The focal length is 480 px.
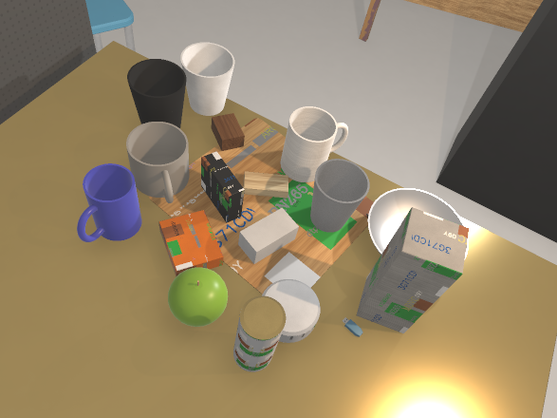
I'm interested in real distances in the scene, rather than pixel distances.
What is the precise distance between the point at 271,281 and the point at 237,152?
254 mm

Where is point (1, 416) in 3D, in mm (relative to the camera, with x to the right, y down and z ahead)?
(-325, 244, 570)

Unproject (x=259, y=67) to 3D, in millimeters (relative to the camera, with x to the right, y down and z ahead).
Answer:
(-89, -668, 2318)

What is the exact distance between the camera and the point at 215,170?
0.728 meters

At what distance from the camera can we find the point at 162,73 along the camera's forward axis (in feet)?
2.649

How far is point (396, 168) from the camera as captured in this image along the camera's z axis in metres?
2.074

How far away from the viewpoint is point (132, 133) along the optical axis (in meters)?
0.741

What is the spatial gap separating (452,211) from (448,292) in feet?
0.452

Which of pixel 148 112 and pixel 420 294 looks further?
pixel 148 112

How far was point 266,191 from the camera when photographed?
0.793 m

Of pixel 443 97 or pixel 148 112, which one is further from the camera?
pixel 443 97

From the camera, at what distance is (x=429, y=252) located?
550mm

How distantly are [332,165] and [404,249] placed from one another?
0.235 meters

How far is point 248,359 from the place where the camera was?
594 millimetres

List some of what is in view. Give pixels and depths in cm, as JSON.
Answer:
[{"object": "cup", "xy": [157, 84], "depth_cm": 82.2}, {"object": "box", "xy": [221, 186], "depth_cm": 71.4}, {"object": "can", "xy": [258, 332], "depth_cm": 53.0}]

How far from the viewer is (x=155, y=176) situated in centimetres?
72.9

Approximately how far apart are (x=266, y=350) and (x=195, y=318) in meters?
0.108
